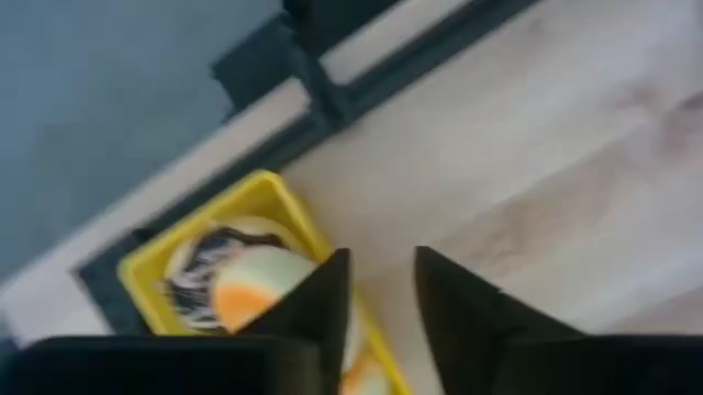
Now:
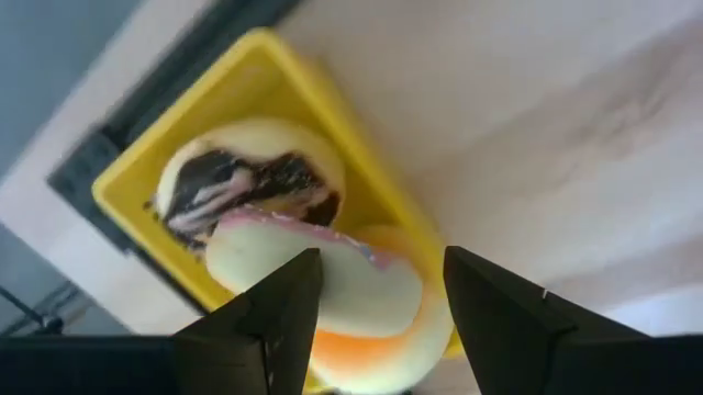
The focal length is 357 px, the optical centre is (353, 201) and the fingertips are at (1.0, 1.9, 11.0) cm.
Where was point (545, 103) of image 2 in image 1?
[453, 232]
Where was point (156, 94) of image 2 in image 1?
[183, 212]
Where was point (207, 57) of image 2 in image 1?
[228, 187]
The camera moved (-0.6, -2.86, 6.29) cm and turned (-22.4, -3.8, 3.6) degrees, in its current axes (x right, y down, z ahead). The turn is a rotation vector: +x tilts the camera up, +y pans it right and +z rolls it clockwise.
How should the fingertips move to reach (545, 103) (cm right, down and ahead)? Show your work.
Same point in image 1: (453, 232)
Lens distortion: small
Corrected for the turn = (453, 232) rotated by (22.4, 3.8, -3.6) degrees = (482, 80)
Disparity in x = 482 - 545 = -63 px
Pixels from centre = 482 - 353 = 129 px
Depth = (focal length · move right - pixels from centre · move ahead) / disparity = (357 · (-0.6) - 129 · 6.29) / (-63) = (-214.2 - 811.41) / (-63) = -1025.61 / (-63) = 16.3 cm
Right of the camera = (x - centre x) · depth / focal length = (545 - 353) · 16.3 / 357 = 8.8 cm
Down from the camera = (y - centre y) · depth / focal length = (103 - 201) · 16.3 / 357 = -4.5 cm
Offset = (right, down, depth) - fingertips = (8.8, -4.5, 16.3) - (1.0, 1.9, 11.0) = (7.8, -6.4, 5.3) cm
Would the fingertips close on that exact spot? no
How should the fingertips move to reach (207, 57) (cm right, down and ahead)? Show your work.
Same point in image 1: (228, 187)
Lens distortion: small
Corrected for the turn = (228, 187) rotated by (22.4, 3.8, -3.6) degrees = (239, 47)
Disparity in x = 239 - 207 = 32 px
Pixels from centre = 239 - 353 = -114 px
Depth = (focal length · move right - pixels from centre · move ahead) / disparity = (357 · (-0.6) - (-114) · 6.29) / 32 = (-214.2 - (-717.06)) / 32 = 502.86 / 32 = 15.7 cm
Right of the camera = (x - centre x) · depth / focal length = (207 - 353) · 15.7 / 357 = -6.4 cm
Down from the camera = (y - centre y) · depth / focal length = (57 - 201) · 15.7 / 357 = -6.3 cm
Offset = (right, down, depth) - fingertips = (-6.4, -6.3, 15.7) - (1.0, 1.9, 11.0) = (-7.4, -8.2, 4.7) cm
Would the fingertips close on that exact spot? no
